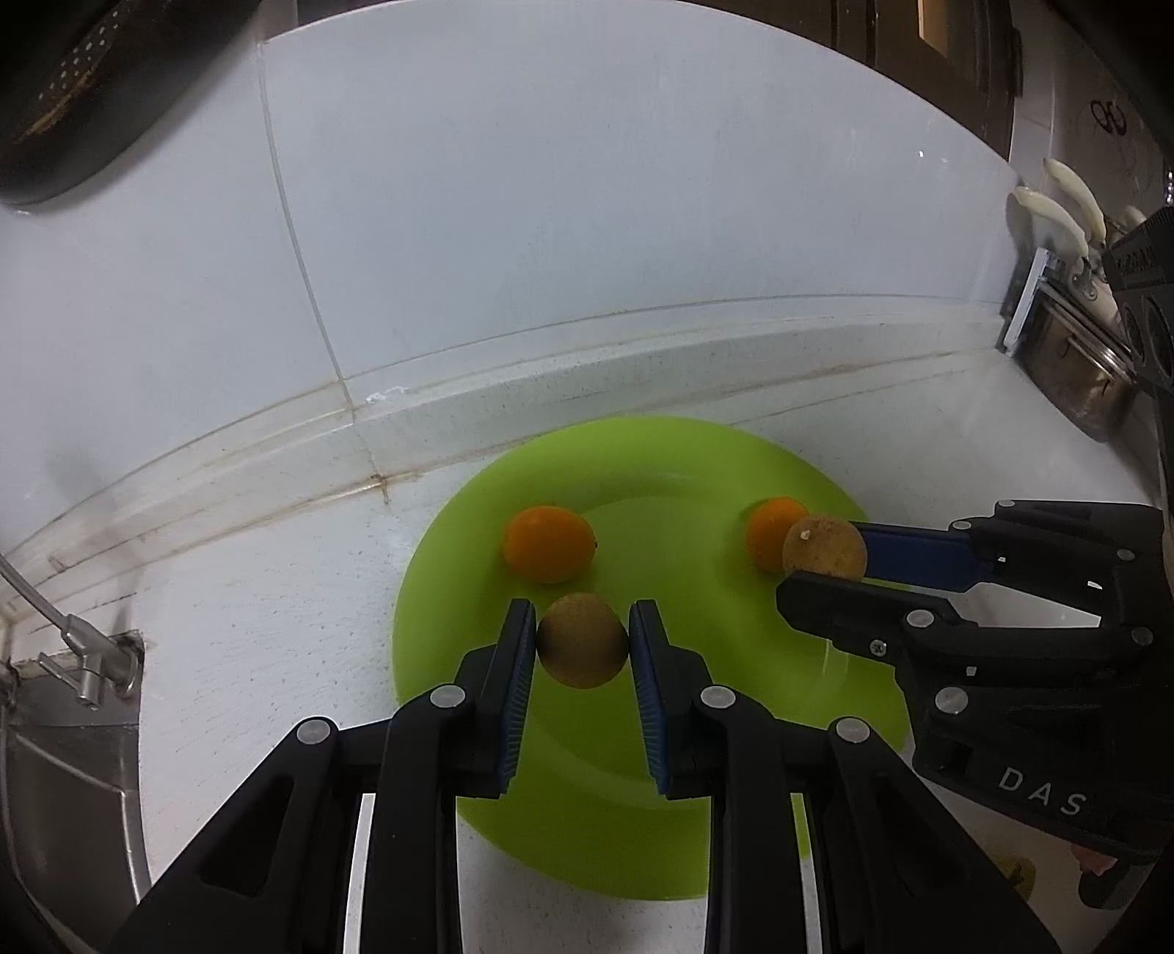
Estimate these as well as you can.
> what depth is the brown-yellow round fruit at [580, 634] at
The brown-yellow round fruit at [580, 634] has a depth from the camera of 4.4 inches.
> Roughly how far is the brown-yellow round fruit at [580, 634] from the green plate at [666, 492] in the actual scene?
The brown-yellow round fruit at [580, 634] and the green plate at [666, 492] are 4.8 inches apart.
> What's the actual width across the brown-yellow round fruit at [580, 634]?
The width across the brown-yellow round fruit at [580, 634] works out to 0.9 inches.
